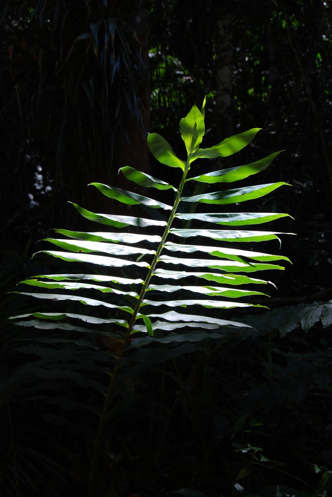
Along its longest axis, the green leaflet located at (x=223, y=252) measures 0.26 m.
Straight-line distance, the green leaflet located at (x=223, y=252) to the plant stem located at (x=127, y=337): 0.29 m.
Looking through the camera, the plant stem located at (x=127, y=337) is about 1.53 m away.
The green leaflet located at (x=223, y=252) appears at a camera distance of 1.44 m.
